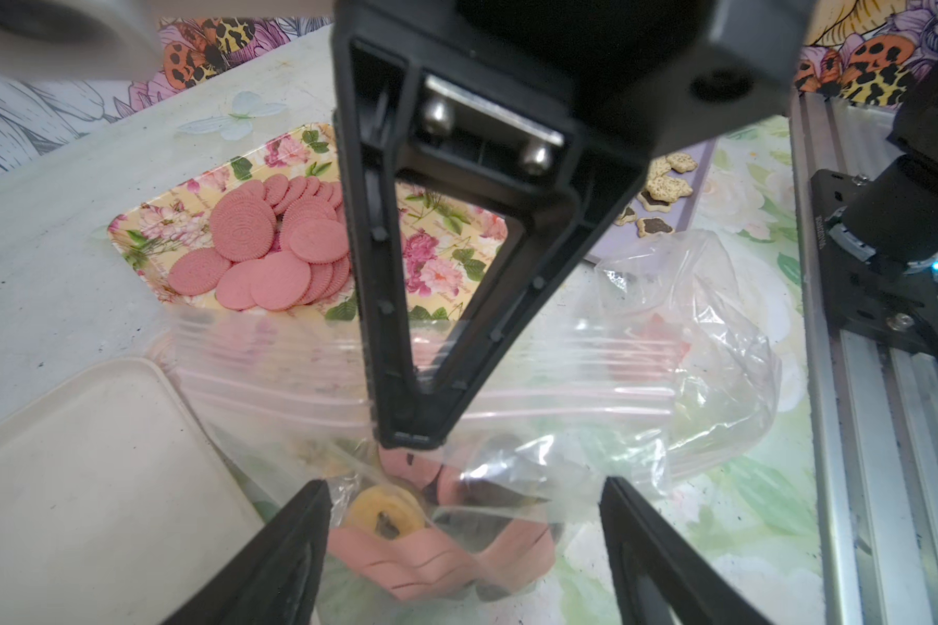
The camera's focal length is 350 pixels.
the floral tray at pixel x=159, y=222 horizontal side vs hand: left
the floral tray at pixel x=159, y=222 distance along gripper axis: 23.8cm
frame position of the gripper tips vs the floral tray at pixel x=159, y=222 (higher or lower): lower
